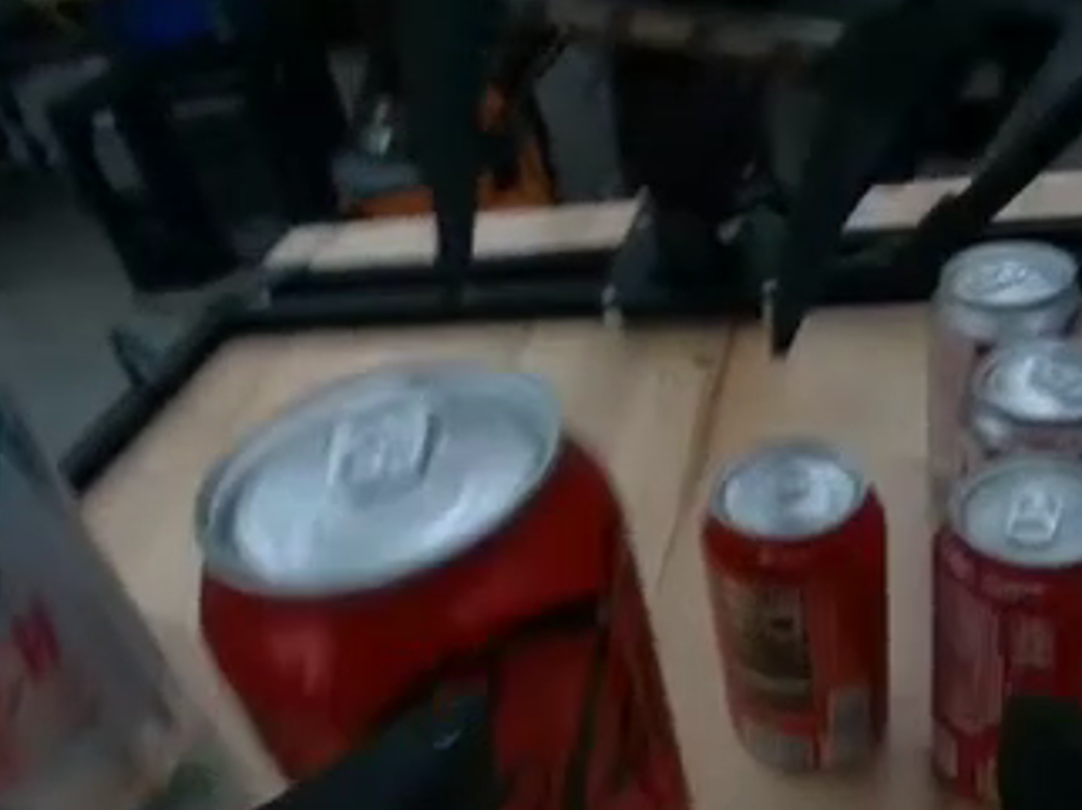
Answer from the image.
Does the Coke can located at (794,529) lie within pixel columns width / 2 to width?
yes
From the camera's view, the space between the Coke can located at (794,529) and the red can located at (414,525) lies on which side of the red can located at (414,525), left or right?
right
